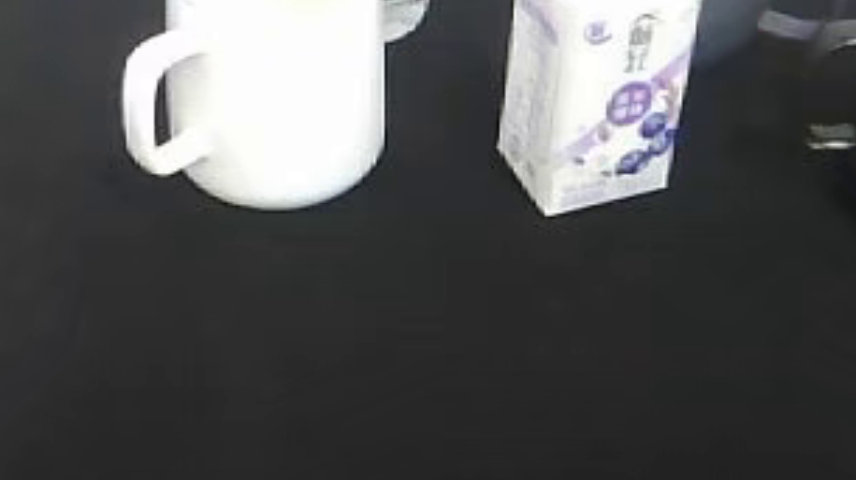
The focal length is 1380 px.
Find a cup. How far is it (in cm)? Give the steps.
Pixel: (268, 54)
Edges: (130, 60), (383, 60)
Size in the image = 383 - 130 = 253 px
Physical size ≈ 9.8 cm
Depth = focal length * physical size / size in the image = 1380 * 9.8 / 253 = 53.5 cm
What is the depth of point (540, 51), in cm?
51.8
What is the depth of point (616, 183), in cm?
54.1
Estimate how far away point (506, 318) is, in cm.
50.3
